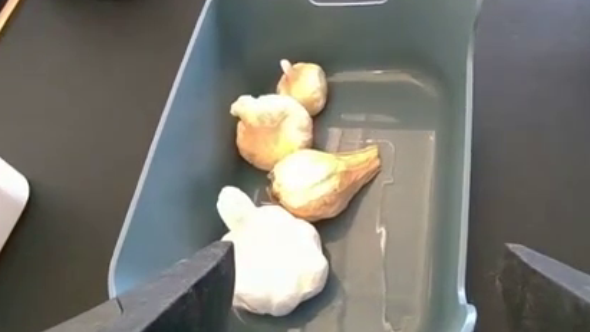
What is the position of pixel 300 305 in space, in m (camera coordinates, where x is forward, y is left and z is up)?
(0.243, -0.003, -0.074)

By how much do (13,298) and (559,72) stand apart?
14.38 inches

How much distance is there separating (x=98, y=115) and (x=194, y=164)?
0.497ft

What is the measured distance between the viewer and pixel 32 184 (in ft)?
1.110

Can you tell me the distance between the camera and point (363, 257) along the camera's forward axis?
24.7cm

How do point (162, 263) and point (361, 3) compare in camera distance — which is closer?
point (162, 263)

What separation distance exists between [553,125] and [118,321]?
0.264 metres

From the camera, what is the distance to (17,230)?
1.055ft

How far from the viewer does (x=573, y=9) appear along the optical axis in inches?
11.60

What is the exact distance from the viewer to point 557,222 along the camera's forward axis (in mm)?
234

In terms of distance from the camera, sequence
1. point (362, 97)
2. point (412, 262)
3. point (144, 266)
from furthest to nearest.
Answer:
point (362, 97) > point (412, 262) > point (144, 266)

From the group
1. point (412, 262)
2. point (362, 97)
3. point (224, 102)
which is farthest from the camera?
point (362, 97)

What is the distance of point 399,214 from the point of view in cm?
25.4

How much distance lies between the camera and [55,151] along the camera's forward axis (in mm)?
349

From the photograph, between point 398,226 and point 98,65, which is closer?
point 398,226

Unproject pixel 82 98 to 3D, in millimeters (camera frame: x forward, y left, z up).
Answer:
(368, 162, 51)

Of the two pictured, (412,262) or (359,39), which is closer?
(412,262)

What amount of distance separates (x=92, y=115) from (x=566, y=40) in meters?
0.331

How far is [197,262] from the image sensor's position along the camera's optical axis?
0.093 m

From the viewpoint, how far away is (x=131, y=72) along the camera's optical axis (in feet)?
1.210

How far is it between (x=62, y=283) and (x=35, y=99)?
0.164m

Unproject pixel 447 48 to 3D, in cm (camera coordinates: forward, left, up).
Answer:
(26.1, -8.6, 6.6)

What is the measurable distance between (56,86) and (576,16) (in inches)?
15.04
